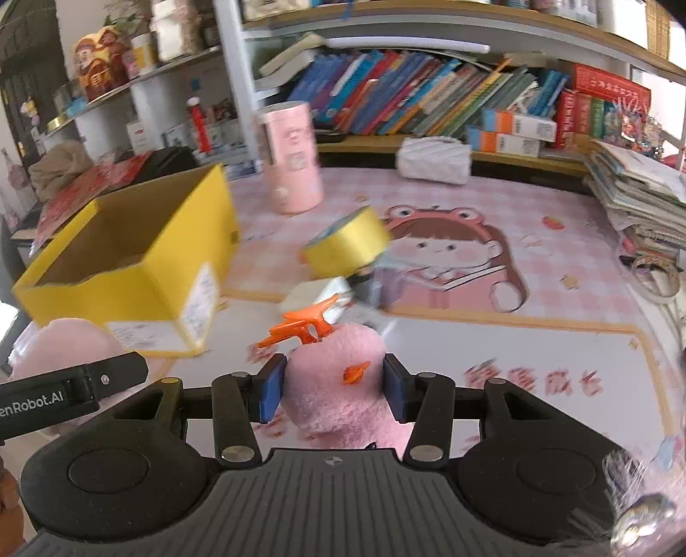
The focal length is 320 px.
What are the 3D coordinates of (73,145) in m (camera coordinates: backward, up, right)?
(-0.823, 0.527, -0.972)

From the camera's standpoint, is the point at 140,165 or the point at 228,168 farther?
the point at 140,165

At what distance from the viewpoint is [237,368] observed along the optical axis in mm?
281

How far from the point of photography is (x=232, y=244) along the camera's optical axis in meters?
0.409

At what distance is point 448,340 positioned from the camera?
275 mm

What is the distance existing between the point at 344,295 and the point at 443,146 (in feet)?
1.191

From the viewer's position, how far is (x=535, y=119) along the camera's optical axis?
442 millimetres

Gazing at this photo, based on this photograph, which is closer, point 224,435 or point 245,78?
point 224,435

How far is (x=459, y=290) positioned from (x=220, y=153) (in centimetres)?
73.0

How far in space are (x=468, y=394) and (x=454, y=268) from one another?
0.284m

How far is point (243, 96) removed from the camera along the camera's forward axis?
0.562 metres

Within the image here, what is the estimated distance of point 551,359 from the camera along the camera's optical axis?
238 mm

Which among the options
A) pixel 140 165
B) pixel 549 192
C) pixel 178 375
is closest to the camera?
pixel 178 375

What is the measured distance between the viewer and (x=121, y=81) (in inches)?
26.75

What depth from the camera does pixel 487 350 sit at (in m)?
0.261

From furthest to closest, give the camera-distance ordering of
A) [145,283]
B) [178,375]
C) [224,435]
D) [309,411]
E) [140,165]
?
[140,165], [178,375], [145,283], [309,411], [224,435]

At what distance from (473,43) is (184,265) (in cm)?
60.8

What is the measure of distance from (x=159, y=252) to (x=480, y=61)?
0.640 metres

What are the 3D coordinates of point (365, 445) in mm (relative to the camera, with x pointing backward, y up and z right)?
(-117, -64, 14)

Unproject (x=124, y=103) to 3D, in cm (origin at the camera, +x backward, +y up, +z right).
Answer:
(-94.4, 74.1, -84.3)

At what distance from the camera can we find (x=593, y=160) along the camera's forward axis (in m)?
0.410

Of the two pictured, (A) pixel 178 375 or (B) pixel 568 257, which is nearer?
(A) pixel 178 375

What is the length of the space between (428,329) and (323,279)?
0.359 ft
